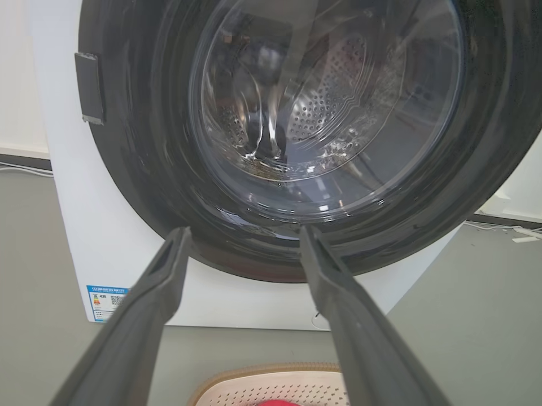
Compared with point 516,228, is point 286,172 farther from the camera? (Y/N)
Answer:
N.
how far away is point 332,38 from the camera in this shot
Report lengths in millimeters.
Answer:
294 millimeters.
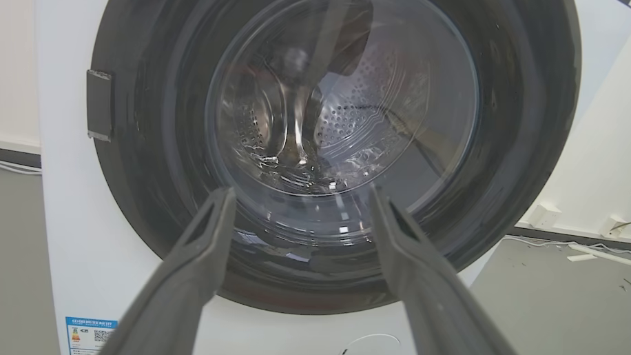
Compared with point 346,202, is point 46,333 farther from the camera? (Y/N)
Answer:
Y.
how far away is point 260,21 from the camera in this shot
Report lengths in millimeters.
Answer:
290 millimeters.
